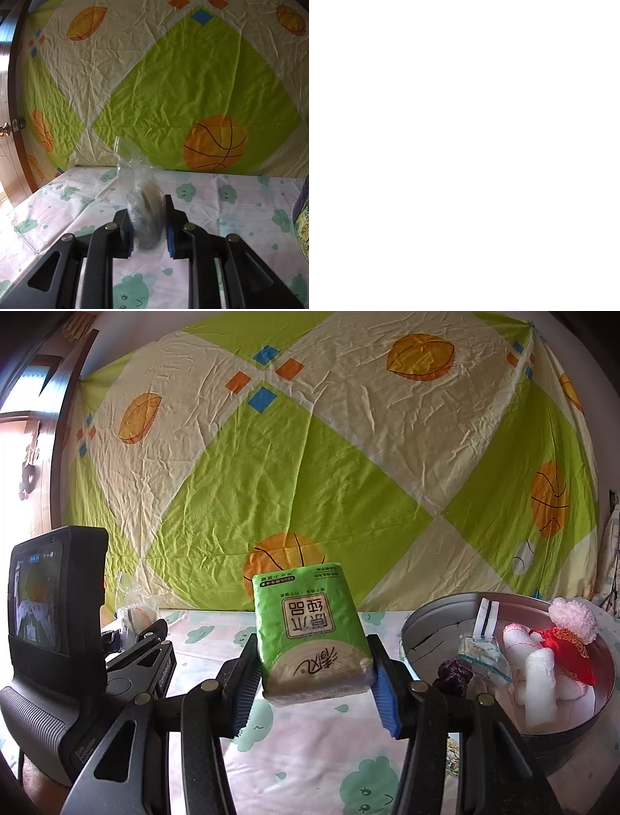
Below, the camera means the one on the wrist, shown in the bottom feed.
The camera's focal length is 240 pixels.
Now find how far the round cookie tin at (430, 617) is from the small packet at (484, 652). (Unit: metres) about 0.118m
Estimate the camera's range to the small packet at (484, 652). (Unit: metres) about 0.165m
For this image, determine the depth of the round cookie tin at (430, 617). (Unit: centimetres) about 28.2cm
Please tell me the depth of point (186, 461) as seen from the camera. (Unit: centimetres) about 33.9cm
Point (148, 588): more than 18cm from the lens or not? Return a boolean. true
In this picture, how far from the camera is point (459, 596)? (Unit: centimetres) about 28.8cm
